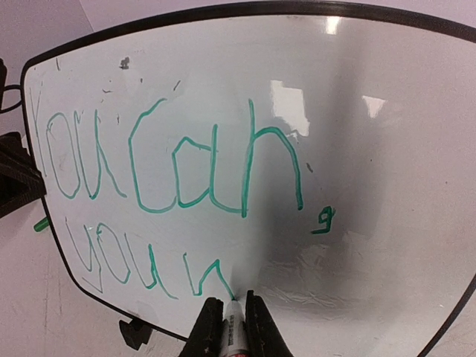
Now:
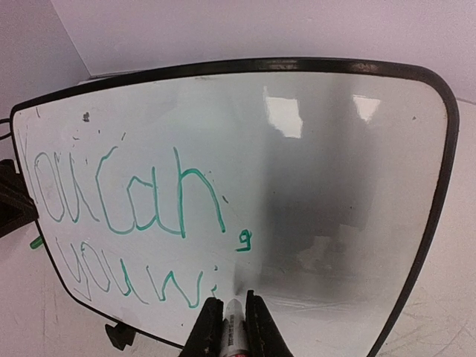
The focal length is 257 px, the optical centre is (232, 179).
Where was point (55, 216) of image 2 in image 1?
[67, 191]
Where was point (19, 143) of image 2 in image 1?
[30, 105]
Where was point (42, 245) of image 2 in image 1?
[47, 226]
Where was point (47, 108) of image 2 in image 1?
[72, 58]
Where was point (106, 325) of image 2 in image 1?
[120, 321]
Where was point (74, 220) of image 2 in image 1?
[91, 196]
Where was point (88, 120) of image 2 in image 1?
[127, 67]
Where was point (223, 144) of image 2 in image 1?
[317, 98]
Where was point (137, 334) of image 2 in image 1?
[154, 331]
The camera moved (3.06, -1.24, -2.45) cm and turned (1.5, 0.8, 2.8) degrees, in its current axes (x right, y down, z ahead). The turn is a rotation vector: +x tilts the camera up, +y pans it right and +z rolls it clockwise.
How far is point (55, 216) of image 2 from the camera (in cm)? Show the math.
In image 1: (67, 191)
Lens distortion: too large to triangulate
Depth ≈ 17.7 cm
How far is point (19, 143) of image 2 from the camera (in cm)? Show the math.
In image 1: (30, 105)
Lens distortion: too large to triangulate
Depth ≈ 16.4 cm
